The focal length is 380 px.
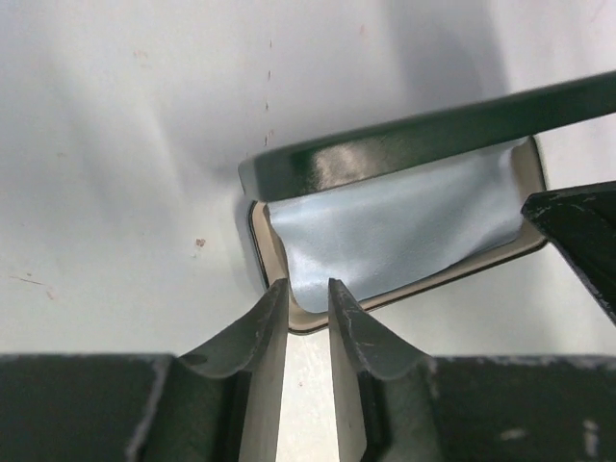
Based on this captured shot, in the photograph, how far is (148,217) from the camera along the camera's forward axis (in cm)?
16.8

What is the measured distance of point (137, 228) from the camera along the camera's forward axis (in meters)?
0.167

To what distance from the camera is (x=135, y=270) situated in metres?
0.168

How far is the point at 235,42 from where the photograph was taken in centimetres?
17.5

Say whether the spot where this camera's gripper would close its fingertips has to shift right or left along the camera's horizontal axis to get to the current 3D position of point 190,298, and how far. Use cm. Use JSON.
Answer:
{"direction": "left", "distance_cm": 5.5}

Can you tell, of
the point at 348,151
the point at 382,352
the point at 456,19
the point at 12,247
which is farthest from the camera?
the point at 456,19

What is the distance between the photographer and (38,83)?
15.5 centimetres

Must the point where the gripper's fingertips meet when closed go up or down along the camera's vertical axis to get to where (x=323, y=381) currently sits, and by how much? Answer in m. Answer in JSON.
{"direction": "down", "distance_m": 0.058}

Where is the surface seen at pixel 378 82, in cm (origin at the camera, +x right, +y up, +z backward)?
(3.5, 7.9, -19.4)

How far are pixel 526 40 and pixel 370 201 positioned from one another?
0.137 m

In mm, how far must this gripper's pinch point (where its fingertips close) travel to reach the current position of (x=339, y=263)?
45

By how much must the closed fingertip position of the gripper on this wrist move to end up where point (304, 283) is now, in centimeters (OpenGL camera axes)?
(-0.2, -0.7, -3.7)

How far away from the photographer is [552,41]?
22.2 centimetres

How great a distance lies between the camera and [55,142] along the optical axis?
0.157 metres

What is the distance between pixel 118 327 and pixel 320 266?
9.7cm

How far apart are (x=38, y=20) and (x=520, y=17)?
0.801ft

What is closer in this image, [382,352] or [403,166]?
[382,352]

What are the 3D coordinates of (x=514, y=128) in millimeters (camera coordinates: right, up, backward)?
(66, 34, -122)

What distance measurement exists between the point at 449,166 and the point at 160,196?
0.150 metres

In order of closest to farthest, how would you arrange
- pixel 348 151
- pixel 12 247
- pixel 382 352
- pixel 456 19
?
pixel 382 352
pixel 348 151
pixel 12 247
pixel 456 19

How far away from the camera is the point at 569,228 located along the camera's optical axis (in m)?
0.172

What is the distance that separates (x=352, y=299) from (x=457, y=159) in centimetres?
12.9

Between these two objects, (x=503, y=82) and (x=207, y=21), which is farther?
(x=503, y=82)

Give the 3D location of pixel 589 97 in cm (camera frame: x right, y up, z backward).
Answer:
(9.7, 4.8, -13.0)

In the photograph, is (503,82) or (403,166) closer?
(403,166)

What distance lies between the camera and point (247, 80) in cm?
17.7

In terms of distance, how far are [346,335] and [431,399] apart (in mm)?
57
